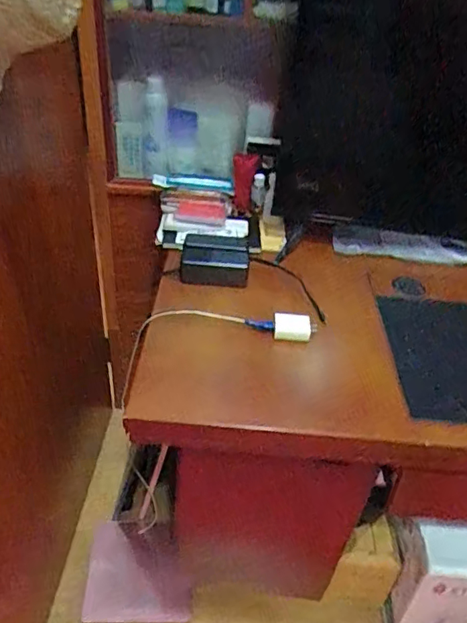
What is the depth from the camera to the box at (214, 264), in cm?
103.7
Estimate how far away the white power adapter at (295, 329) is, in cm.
88.1
